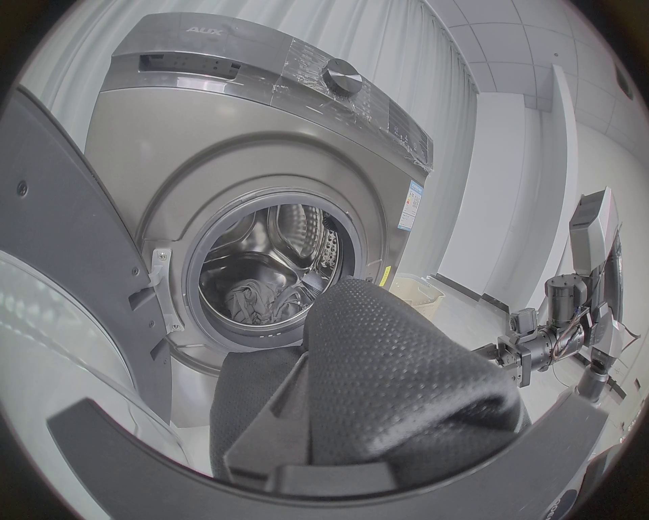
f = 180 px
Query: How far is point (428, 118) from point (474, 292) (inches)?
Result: I get 80.9 inches.
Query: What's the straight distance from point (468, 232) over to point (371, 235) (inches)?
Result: 90.6 inches
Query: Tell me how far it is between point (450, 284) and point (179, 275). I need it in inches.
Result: Roughly 107.6 inches in a straight line.
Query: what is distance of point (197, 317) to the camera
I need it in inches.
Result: 8.6 inches from the camera.
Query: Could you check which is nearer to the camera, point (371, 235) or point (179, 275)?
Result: Going with point (179, 275).
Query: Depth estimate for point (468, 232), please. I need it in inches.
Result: Depth: 71.7 inches.
